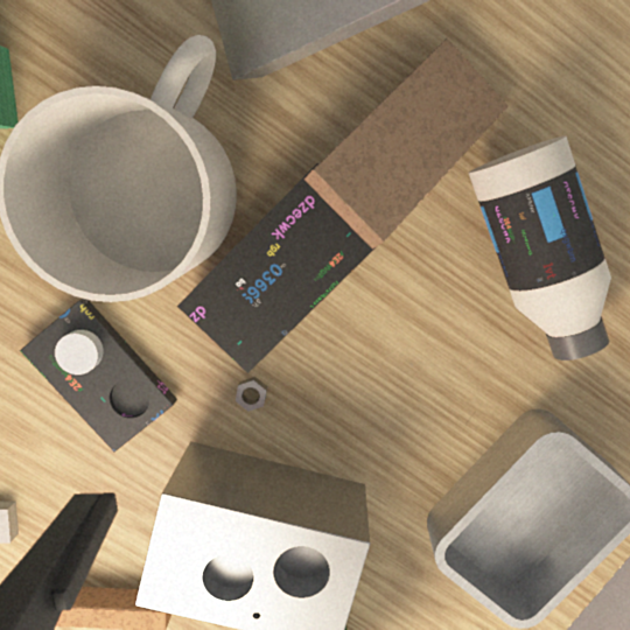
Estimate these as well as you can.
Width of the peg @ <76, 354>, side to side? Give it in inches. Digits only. 0.9
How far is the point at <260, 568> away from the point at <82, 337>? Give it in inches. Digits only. 6.0
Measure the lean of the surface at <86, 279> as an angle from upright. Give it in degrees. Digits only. 0
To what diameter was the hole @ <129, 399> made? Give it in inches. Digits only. 0.9
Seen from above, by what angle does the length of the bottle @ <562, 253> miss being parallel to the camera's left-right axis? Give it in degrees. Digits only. 68
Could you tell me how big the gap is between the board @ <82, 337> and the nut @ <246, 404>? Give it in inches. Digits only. 1.3
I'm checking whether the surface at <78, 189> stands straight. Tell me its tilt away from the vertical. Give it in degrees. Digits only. 90
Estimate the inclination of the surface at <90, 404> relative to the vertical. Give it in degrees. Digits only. 90
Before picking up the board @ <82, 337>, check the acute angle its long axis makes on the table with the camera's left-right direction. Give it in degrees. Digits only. 51
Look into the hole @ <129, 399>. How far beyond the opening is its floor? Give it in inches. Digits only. 0.2
